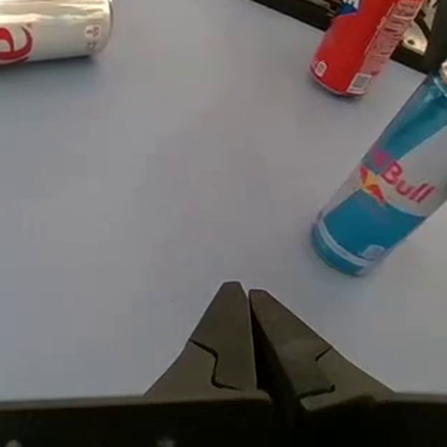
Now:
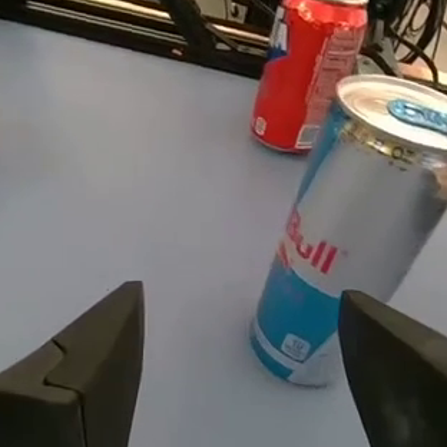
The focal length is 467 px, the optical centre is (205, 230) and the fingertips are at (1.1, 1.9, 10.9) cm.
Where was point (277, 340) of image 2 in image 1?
[354, 246]
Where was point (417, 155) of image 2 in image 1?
out of view
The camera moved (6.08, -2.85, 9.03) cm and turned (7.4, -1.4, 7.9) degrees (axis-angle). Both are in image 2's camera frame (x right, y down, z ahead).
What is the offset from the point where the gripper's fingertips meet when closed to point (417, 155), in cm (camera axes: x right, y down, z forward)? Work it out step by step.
Same point in image 1: out of view, so can't triangulate
Depth ~ 14.0 cm
Right of the camera = (x - centre x) * depth / focal length = (417 - 205) * 14.0 / 467 = 6.4 cm
Down from the camera = (y - centre y) * depth / focal length = (155 - 230) * 14.0 / 467 = -2.2 cm
Offset = (right, down, depth) - fingertips = (6.4, -2.2, 14.0) - (1.1, 1.9, 10.9) = (5.3, -4.1, 3.1) cm
Between the fingers? no
